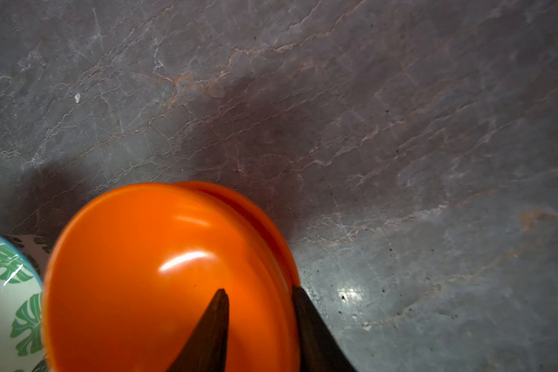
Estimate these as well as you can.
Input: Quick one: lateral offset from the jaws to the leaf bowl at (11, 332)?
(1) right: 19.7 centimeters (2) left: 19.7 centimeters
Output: 2
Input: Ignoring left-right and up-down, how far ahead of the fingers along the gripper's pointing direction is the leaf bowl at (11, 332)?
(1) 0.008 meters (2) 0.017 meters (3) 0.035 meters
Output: 3
